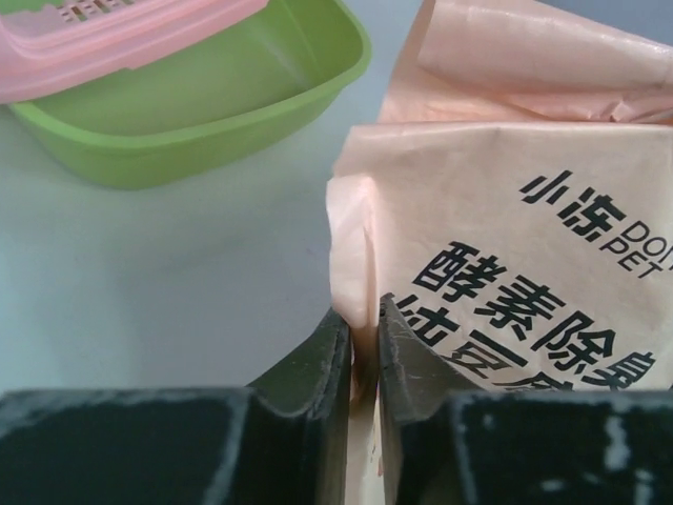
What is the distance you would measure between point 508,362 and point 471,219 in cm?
5.5

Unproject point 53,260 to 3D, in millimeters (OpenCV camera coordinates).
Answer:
(-177, 5, 295)

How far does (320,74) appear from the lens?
1.416ft

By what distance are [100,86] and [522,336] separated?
0.367 metres

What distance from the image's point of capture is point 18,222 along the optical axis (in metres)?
0.299

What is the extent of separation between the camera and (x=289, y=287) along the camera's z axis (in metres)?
0.338

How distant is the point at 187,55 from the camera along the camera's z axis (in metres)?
0.419

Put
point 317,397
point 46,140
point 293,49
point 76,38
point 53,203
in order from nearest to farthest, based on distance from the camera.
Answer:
1. point 317,397
2. point 76,38
3. point 46,140
4. point 53,203
5. point 293,49

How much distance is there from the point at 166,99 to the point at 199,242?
13.8 centimetres

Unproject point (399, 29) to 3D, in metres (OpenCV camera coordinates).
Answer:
(0.080, -0.281, 0.566)

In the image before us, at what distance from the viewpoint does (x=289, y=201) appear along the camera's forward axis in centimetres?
37.7

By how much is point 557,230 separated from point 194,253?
10.11 inches

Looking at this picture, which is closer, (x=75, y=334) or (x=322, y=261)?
(x=75, y=334)

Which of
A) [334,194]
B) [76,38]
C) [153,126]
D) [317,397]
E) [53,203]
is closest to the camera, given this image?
[317,397]

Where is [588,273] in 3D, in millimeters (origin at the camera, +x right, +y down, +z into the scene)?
(80, 7, 137)

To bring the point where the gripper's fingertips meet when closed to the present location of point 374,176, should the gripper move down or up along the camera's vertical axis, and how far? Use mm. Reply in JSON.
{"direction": "up", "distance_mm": 39}

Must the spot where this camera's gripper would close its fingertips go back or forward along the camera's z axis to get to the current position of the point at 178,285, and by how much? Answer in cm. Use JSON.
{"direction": "forward", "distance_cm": 16.3}

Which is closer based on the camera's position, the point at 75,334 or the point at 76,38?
the point at 76,38

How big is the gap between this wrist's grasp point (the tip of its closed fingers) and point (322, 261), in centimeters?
21.1

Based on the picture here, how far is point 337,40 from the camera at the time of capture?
41.0cm

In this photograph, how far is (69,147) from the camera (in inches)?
10.62

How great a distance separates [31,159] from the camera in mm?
323

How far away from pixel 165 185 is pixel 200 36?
115mm

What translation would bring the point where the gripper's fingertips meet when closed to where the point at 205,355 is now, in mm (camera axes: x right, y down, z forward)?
(-93, 48, 147)

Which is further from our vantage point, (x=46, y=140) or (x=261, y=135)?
(x=261, y=135)

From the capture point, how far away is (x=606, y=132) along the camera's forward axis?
0.113m

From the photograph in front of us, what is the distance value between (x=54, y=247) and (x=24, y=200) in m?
0.040
